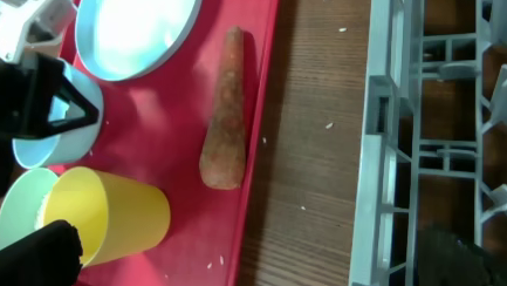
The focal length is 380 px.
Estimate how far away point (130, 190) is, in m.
0.305
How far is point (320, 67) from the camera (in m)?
0.310
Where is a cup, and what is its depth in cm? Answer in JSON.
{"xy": [112, 206], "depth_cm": 27.5}
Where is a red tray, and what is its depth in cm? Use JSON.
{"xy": [175, 278], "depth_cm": 32.4}
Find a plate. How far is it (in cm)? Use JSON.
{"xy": [141, 0], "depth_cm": 43.7}
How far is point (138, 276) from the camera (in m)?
0.343
